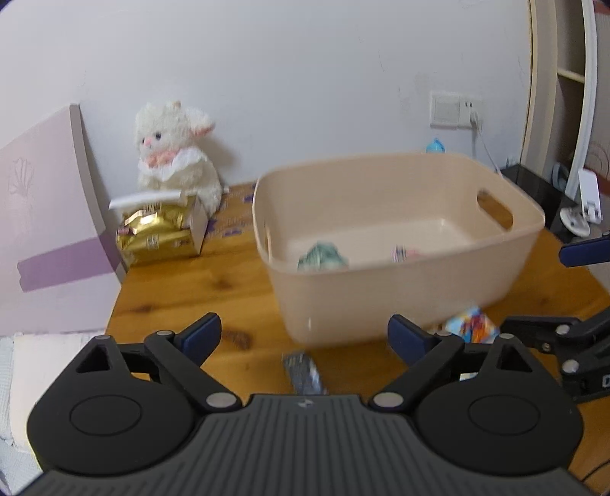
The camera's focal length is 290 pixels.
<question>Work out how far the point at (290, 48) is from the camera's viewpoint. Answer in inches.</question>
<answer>18.1</answer>
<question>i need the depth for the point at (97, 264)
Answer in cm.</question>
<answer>51.1</answer>
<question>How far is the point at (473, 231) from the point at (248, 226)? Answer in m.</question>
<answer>0.357</answer>
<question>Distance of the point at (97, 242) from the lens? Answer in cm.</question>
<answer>49.0</answer>
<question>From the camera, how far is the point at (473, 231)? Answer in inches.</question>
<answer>14.5</answer>
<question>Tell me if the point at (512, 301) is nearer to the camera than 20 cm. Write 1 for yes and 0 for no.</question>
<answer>0</answer>
